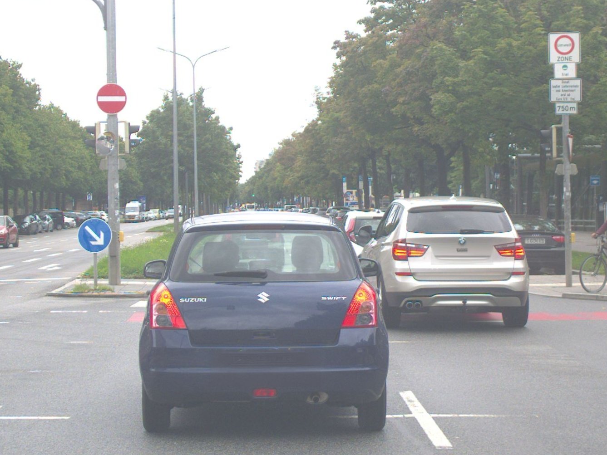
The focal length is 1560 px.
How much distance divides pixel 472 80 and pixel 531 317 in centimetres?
2408

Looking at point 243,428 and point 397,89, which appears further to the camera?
point 397,89

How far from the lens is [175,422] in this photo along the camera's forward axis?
9918 millimetres

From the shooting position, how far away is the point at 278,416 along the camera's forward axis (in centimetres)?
1016

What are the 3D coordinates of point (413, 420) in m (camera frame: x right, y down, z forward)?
(0.79, 1.39, 11.28)

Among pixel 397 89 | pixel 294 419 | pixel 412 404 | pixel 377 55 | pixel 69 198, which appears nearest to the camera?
pixel 294 419

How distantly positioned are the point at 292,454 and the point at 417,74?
44.0 metres

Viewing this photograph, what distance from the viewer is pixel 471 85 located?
43803 millimetres

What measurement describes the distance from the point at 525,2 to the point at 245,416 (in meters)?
39.2

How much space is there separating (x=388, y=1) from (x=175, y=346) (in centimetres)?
5782

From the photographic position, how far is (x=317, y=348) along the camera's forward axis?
9739mm

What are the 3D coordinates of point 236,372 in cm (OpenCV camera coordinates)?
(-41, 90, 967)

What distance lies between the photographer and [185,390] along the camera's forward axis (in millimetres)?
9641

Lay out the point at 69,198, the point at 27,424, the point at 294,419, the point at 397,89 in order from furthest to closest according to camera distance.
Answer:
the point at 397,89 > the point at 69,198 > the point at 27,424 > the point at 294,419

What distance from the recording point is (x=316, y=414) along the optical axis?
976 cm

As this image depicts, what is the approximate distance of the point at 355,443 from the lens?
33.4 feet

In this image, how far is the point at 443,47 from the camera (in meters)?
50.5

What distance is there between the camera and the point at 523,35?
144 feet

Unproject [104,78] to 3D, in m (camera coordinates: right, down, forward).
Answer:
(-3.80, -2.83, 29.57)

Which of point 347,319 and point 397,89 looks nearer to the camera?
point 347,319

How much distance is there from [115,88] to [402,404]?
18.3 metres

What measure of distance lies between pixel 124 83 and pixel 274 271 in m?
19.9
